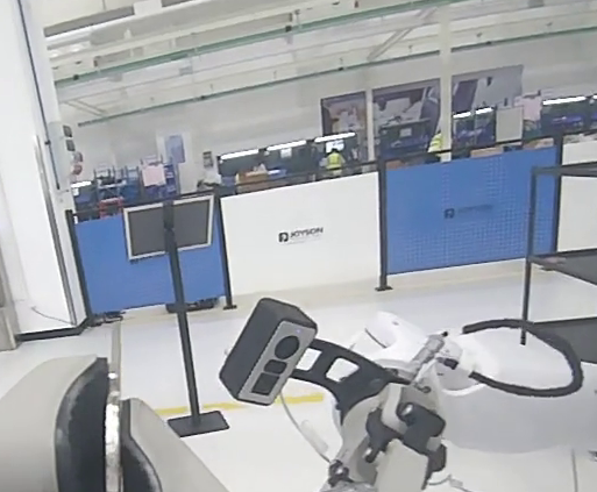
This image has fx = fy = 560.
How far does the point at (497, 465) lie from the point of view of this shot? (in meters) Just the number.
Answer:
2.35
Camera distance of the point at (192, 26)? (in meters) Just the number.
Answer:
6.19
The point at (467, 463) is less than 1.3 m from camera, true?
Answer:
No
What is the distance between the camera and the point at (25, 334)? (in meters) Just the number.
Answer:
4.47
which is nearer, the point at (488, 272) or the point at (357, 142)
Answer:
point at (488, 272)
how far between the point at (488, 272) and the point at (192, 26)
(in meters) Just the number.
Answer:
3.70
What is the distance between the camera and the point at (499, 106)? (in meters) Just the number.
Answer:
6.95
Next, the distance between the point at (499, 106) and the point at (497, 465). (in meters) Just the number.
Answer:
5.23
